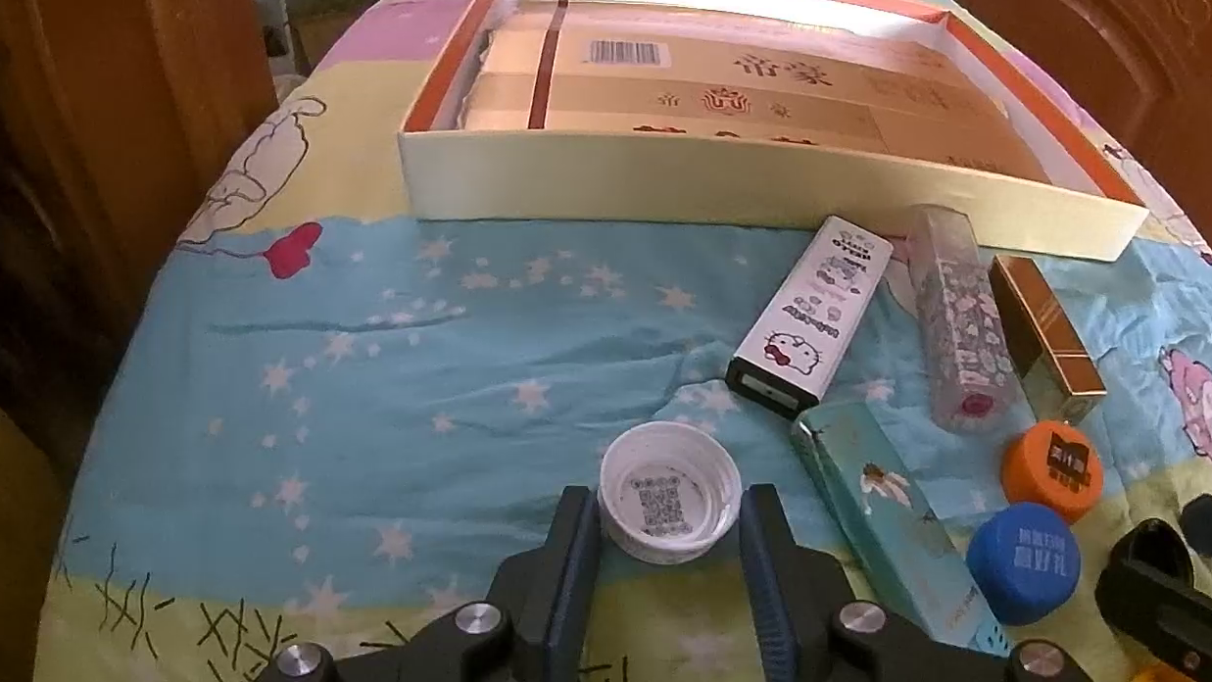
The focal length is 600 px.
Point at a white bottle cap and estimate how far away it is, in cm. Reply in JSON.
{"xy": [669, 492], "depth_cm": 12.8}
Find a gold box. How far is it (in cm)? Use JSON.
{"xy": [1061, 381], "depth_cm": 15.2}
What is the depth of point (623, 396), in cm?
15.0
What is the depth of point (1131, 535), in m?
0.126
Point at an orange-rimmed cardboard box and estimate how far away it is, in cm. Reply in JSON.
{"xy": [811, 98], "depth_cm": 25.9}
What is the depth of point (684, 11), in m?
0.324
